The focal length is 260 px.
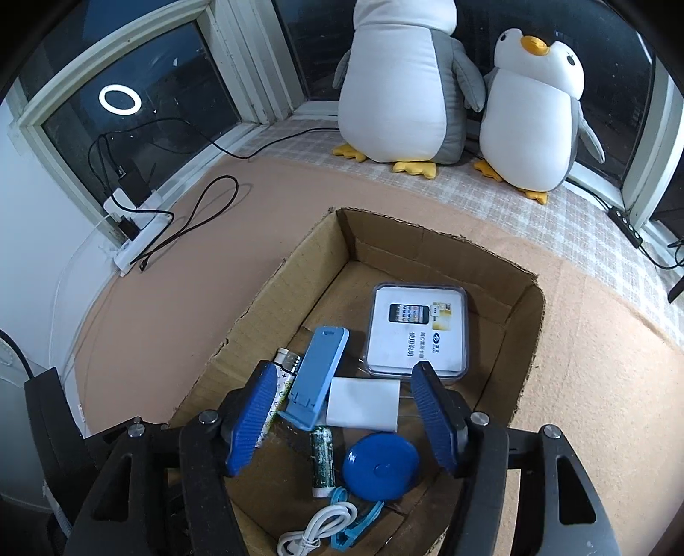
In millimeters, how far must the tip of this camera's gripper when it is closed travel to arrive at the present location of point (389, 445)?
69

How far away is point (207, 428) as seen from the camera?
67 millimetres

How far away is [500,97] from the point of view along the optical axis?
185mm

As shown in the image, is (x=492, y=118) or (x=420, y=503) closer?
(x=420, y=503)

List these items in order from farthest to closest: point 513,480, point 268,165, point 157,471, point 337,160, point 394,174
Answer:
point 268,165 > point 337,160 > point 394,174 > point 513,480 > point 157,471

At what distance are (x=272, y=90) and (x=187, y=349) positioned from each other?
528 millimetres

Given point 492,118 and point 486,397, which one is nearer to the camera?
point 486,397

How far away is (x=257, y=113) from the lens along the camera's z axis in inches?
18.42

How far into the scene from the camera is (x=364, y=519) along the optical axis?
0.120 metres

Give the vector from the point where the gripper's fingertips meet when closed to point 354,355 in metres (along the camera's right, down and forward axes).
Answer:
(0.007, 0.009, 0.070)

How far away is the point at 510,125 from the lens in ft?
0.645

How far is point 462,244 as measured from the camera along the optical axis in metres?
0.160

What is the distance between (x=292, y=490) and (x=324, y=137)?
48.6cm

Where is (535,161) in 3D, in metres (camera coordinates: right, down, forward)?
(0.211, -0.148, 0.205)

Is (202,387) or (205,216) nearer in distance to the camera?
(202,387)

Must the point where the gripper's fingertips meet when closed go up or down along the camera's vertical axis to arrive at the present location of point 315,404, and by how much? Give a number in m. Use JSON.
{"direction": "down", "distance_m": 0.036}

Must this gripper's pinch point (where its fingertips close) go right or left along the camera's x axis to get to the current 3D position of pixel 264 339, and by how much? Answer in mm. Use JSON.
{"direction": "left", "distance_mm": 61}

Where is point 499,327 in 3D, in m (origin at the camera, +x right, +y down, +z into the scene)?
(0.124, 0.024, 0.182)

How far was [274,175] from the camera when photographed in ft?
1.183

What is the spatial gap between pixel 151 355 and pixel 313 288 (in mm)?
222

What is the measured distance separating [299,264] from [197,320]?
0.495 ft

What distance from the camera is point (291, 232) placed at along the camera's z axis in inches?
11.35

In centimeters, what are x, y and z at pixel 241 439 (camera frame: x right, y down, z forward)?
(-3.2, 4.5, 7.0)

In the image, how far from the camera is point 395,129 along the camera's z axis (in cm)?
26.2

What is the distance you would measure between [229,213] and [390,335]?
0.293 metres

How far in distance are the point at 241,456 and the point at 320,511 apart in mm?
95

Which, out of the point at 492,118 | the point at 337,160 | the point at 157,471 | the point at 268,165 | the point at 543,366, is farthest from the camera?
the point at 268,165
